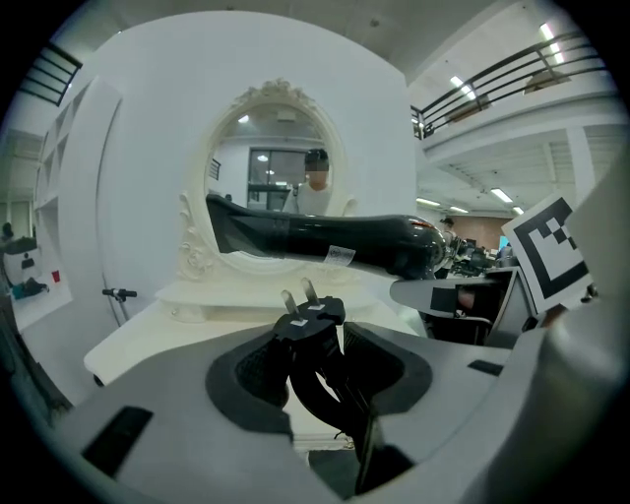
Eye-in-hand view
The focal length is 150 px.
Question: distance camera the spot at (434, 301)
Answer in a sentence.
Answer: That's 11.3 cm.

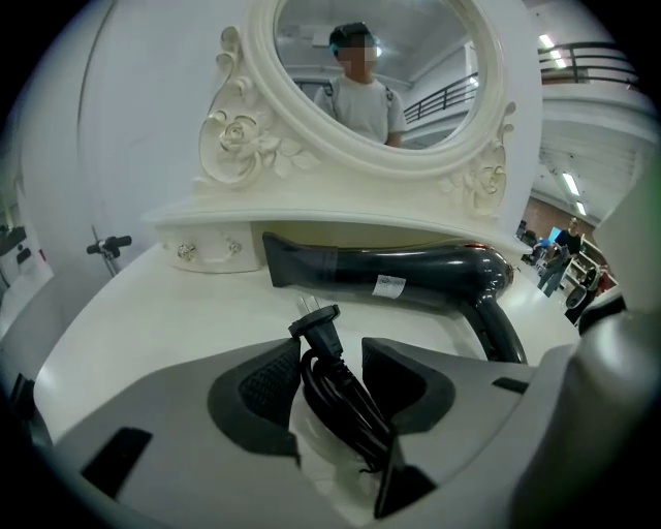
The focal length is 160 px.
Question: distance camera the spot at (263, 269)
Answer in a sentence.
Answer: That's 21.0 cm.

